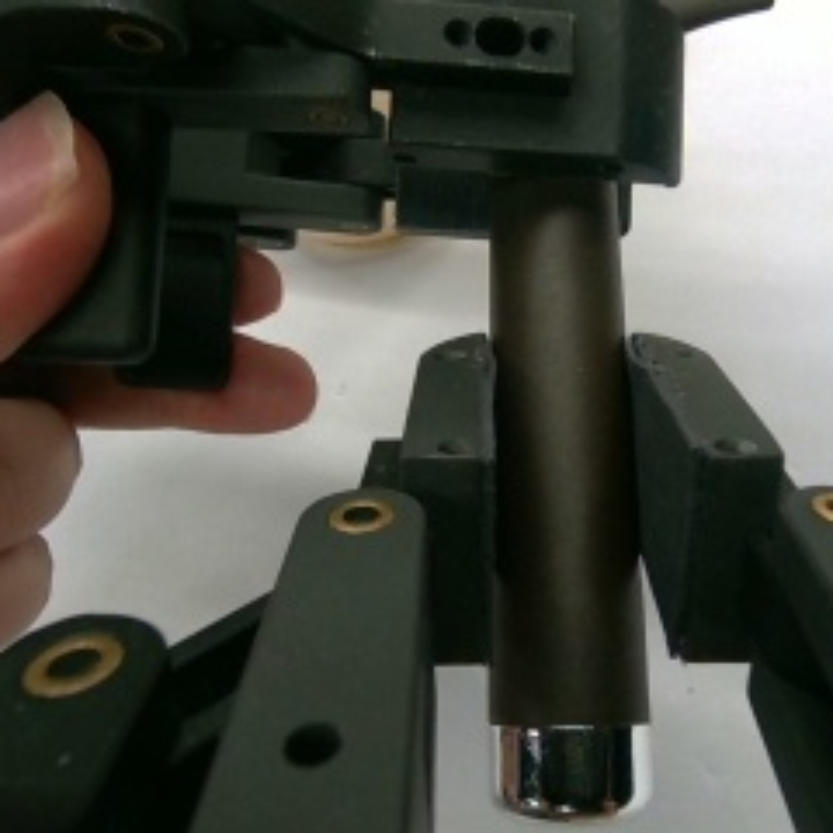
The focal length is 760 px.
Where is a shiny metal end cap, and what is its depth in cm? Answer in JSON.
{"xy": [570, 768], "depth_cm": 7.8}
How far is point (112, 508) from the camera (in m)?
0.233
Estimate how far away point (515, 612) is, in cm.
8.4
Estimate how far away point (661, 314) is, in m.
0.225
